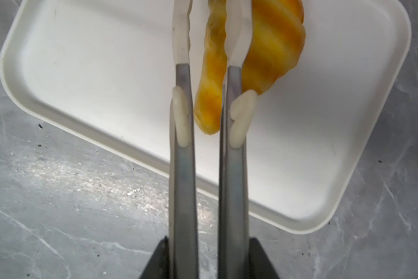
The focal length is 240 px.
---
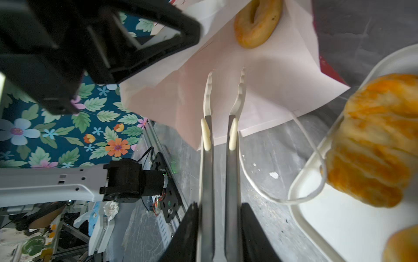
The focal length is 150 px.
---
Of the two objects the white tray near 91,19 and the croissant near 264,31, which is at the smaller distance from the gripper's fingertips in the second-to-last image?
The croissant.
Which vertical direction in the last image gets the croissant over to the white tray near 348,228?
Down.
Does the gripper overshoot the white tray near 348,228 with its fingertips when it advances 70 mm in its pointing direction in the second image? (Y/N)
Y.
